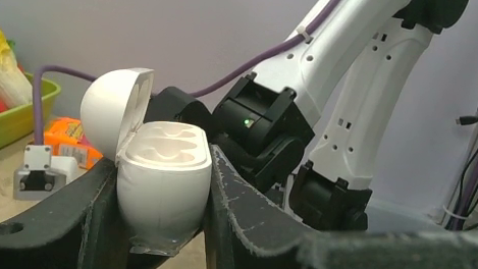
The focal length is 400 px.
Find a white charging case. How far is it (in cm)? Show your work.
Location: (161, 158)
Edges: (117, 71), (190, 238)
Span in pixels = √((190 − 117)² + (238 − 71)²) = 182 px
Physical span ≈ 5.3 cm
Depth = focal length × physical span / span in pixels = 400 × 5.3 / 182 = 11.6 cm
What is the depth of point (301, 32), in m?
0.365
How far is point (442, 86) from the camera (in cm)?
68.2
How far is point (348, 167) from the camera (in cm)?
44.4
